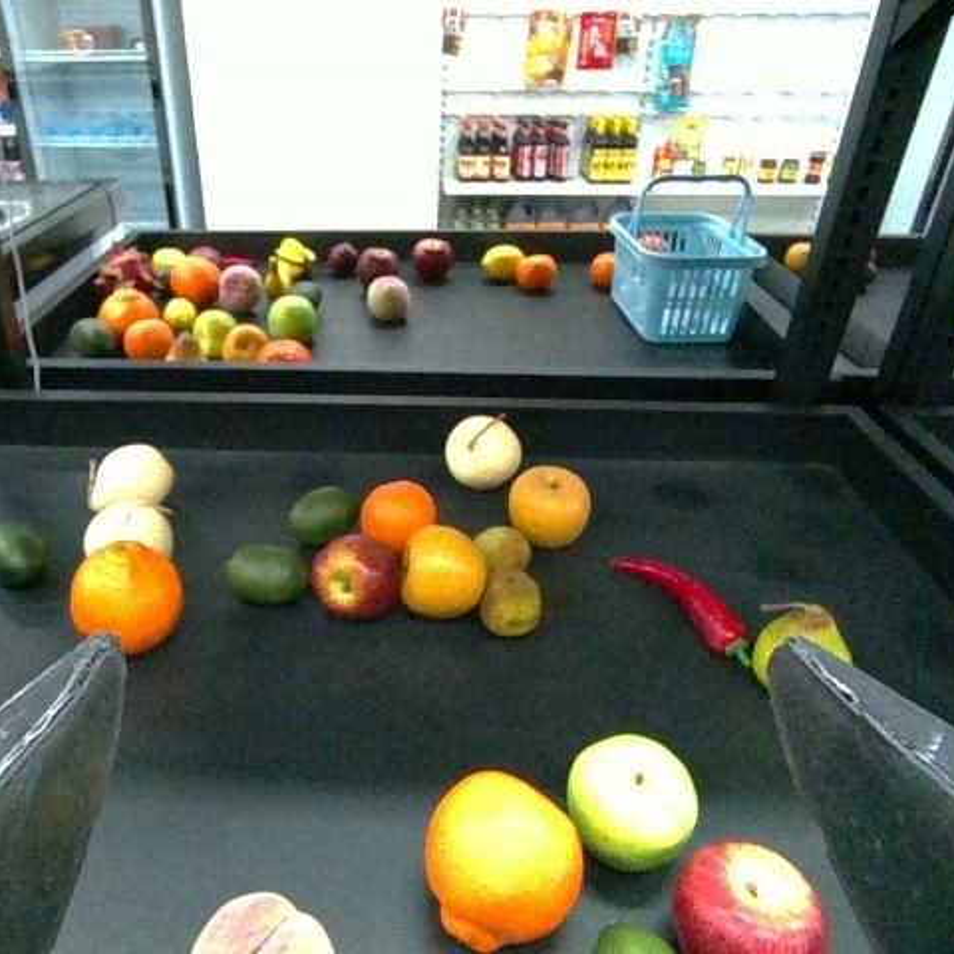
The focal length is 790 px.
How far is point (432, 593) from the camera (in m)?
0.715
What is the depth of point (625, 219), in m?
1.520
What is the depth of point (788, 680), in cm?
9.8
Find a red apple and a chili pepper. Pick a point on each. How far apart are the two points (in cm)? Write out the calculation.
Red apple: at (740, 899), depth ≈ 44.4 cm
Chili pepper: at (722, 631), depth ≈ 69.5 cm
Gap in the image plane ≈ 14.5 cm
Depth gap = 69.5 - 44.4 = 25.1 cm
Distance = √(gap in the image plane² + depth gap²) = √(14.5² + 25.1²) = 29.0 cm
